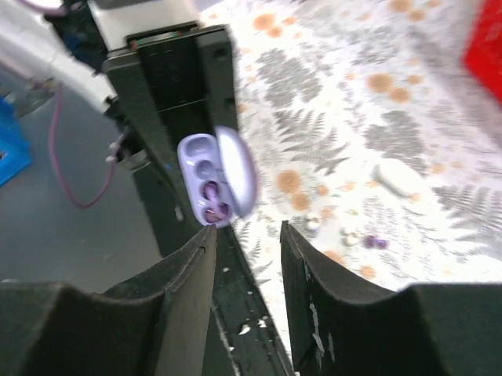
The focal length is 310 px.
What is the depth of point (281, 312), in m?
0.44
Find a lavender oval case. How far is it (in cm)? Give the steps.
Position in the image: (199, 158)
Edges: (193, 135), (219, 227)
Size in the image = √((219 − 193)² + (227 − 135)²) = 96 px
Real size ≈ 6.3 cm
Depth = focal length × real size / size in the image = 310 × 6.3 / 96 = 20.3 cm
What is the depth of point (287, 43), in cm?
60.8
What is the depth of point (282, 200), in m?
0.50
